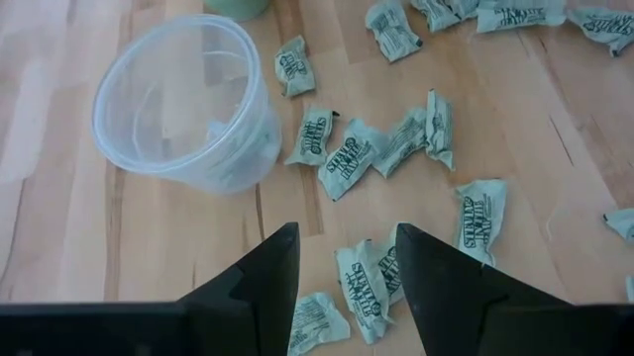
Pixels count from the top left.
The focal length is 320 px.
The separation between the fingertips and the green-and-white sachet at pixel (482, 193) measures 5.2 inches.
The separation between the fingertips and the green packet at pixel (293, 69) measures 7.8 inches.
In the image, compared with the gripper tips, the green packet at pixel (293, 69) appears higher.
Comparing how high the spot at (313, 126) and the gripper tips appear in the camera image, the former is higher.
